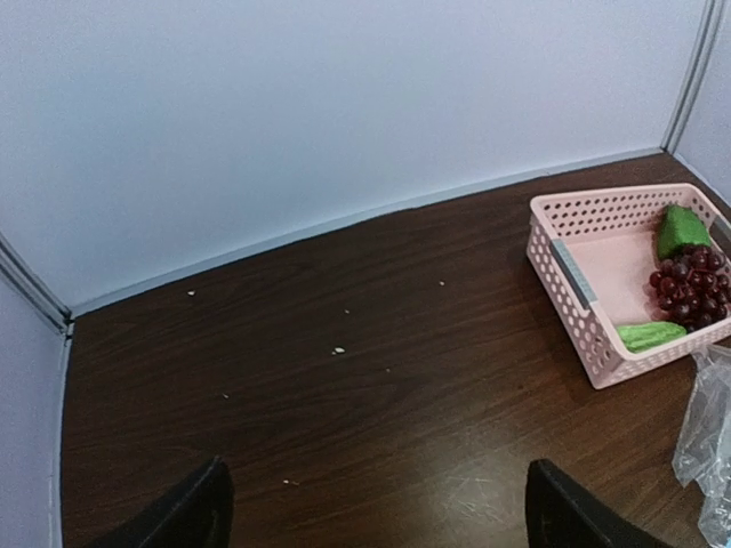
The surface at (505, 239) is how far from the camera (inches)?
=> Maybe 18.5 inches.
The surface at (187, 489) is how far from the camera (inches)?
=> Maybe 2.8 inches.
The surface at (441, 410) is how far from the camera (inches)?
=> Maybe 13.3 inches.
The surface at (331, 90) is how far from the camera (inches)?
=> Maybe 15.6 inches.
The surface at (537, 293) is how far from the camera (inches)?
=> Maybe 16.2 inches.
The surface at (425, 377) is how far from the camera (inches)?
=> Maybe 14.3 inches.
